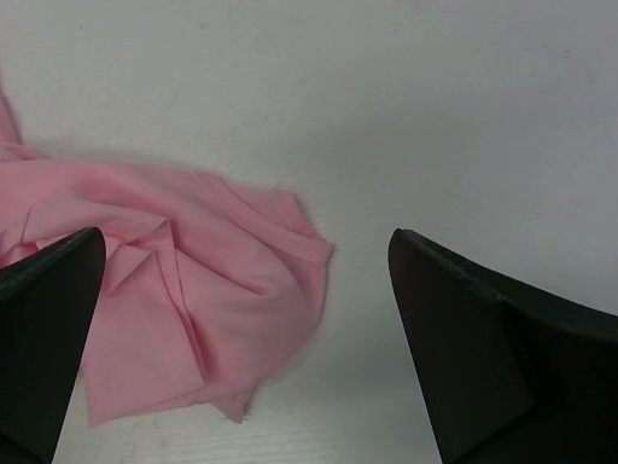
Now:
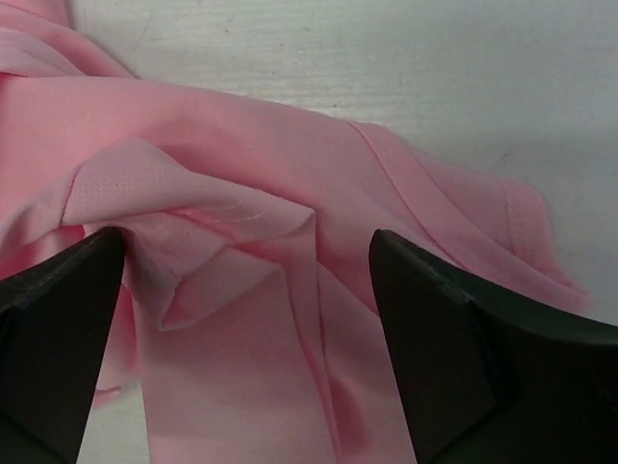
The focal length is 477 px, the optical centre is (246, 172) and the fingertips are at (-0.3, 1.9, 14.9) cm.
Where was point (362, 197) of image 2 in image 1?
[194, 209]
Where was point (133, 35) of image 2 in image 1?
[61, 145]
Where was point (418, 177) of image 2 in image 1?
[228, 195]
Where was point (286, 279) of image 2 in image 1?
[157, 259]
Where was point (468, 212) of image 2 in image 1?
[260, 212]
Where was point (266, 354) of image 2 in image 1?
[148, 304]
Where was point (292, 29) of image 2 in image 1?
[155, 130]
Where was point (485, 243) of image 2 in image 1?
[270, 226]
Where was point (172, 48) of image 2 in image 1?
[85, 149]
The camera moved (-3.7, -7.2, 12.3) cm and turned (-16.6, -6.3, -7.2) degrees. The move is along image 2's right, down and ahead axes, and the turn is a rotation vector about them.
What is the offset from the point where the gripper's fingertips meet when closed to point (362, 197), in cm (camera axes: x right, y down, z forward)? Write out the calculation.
Match in image 1: (194, 209)
Lens distortion: small
Without the rotation = (194, 209) rotated by (16.6, 6.3, 7.2) degrees = (251, 66)
Disparity in y = 66 - 197 = -131 px
Pixels from centre = 66 - 172 = -106 px
Depth = (focal length × move down - pixels from centre × move ahead) / disparity = (477 × (-7.2) - (-106) × 12.3) / (-131) = (-3434.4 - (-1303.8)) / (-131) = -2130.6 / (-131) = 16.3 cm
Right of the camera = (x - centre x) × depth / focal length = (362 - 246) × 16.3 / 477 = 4.0 cm
Down from the camera = (y - centre y) × depth / focal length = (197 - 172) × 16.3 / 477 = 0.9 cm
Offset = (right, down, depth) - fingertips = (4.0, 0.9, 16.3) - (-0.3, 1.9, 14.9) = (4.3, -1.0, 1.4) cm
Would the fingertips close on that exact spot? no
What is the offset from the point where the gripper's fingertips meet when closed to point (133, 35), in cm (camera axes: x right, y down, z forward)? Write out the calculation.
Match in image 1: (61, 145)
Lens distortion: small
Without the rotation = (61, 145) rotated by (16.6, 6.3, 7.2) degrees = (123, -17)
Disparity in y = -17 - 35 = -52 px
Pixels from centre = -17 - 172 = -189 px
Depth = (focal length × move down - pixels from centre × move ahead) / disparity = (477 × (-7.2) - (-189) × 12.3) / (-52) = (-3434.4 - (-2324.7)) / (-52) = -1109.7 / (-52) = 21.3 cm
Right of the camera = (x - centre x) × depth / focal length = (133 - 246) × 21.3 / 477 = -5.0 cm
Down from the camera = (y - centre y) × depth / focal length = (35 - 172) × 21.3 / 477 = -6.1 cm
Offset = (right, down, depth) - fingertips = (-5.0, -6.1, 21.3) - (-0.3, 1.9, 14.9) = (-4.7, -8.0, 6.4) cm
Would the fingertips close on that exact spot? no
